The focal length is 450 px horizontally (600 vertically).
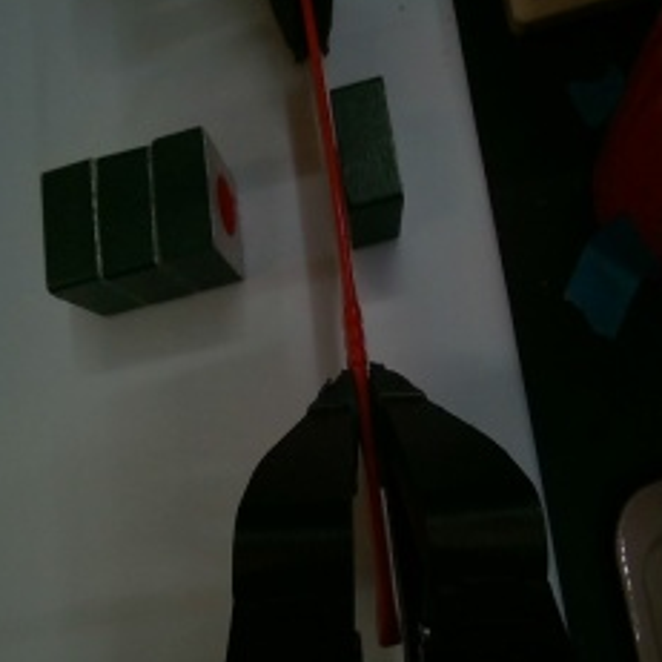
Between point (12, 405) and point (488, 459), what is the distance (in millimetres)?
215

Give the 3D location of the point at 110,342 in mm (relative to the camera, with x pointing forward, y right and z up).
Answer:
(201, -98, -4)

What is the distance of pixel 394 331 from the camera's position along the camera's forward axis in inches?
7.23

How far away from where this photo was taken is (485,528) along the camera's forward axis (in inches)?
2.78

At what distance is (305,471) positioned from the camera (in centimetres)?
8.3

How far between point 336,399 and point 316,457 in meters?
0.023

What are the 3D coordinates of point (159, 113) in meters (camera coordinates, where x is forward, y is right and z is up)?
(0.211, -0.081, 0.077)

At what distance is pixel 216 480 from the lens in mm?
184

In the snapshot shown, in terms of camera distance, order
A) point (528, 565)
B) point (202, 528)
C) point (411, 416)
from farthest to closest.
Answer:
1. point (202, 528)
2. point (411, 416)
3. point (528, 565)

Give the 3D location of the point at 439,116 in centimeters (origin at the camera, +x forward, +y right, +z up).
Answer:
(19.5, 4.8, 7.1)

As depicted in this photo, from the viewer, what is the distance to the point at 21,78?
22.4cm

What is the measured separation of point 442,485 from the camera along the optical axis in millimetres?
76

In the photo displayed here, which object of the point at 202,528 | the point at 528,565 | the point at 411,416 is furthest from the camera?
the point at 202,528

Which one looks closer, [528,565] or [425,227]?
[528,565]

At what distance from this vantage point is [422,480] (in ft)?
0.255

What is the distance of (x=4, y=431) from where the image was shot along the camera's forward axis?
0.676 ft

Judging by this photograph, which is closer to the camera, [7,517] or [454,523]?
[454,523]

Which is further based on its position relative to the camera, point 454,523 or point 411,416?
point 411,416

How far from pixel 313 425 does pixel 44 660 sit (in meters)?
0.167

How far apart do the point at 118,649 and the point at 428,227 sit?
180 millimetres

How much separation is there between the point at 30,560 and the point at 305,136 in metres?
0.182

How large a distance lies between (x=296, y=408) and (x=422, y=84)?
0.395 feet

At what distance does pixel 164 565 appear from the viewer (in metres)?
0.183
